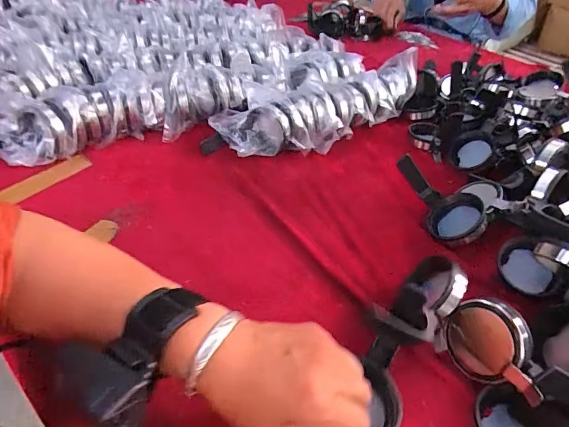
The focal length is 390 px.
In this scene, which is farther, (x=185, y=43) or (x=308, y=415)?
(x=185, y=43)

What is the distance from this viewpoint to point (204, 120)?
653 millimetres

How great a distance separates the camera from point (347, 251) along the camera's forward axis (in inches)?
17.49

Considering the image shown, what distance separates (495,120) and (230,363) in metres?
0.567

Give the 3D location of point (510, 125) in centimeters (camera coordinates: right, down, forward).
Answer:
(36.2, -14.1, 59.6)

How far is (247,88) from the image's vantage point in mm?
629

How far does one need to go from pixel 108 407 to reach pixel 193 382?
0.157 ft

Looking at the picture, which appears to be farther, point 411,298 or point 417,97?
point 417,97

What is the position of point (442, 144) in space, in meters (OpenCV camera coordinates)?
(0.263, -0.116, 0.631)

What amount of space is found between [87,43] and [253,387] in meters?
0.732

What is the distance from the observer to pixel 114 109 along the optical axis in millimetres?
604

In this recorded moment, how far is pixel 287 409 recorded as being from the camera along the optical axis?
232 millimetres

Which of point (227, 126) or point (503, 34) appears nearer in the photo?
point (227, 126)

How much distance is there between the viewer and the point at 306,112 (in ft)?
1.968

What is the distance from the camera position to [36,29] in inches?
29.77

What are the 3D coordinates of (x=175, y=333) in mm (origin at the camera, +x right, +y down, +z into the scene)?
(-68, 77, 257)

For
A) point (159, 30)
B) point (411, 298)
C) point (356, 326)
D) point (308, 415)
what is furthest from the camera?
point (159, 30)

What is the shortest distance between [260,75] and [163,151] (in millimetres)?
214

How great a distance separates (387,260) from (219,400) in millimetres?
253

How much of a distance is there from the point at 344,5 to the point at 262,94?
77.8 centimetres

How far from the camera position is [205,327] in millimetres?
263

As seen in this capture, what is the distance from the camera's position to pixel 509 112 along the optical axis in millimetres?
599

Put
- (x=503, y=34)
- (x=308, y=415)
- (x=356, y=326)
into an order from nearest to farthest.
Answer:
(x=308, y=415) < (x=356, y=326) < (x=503, y=34)
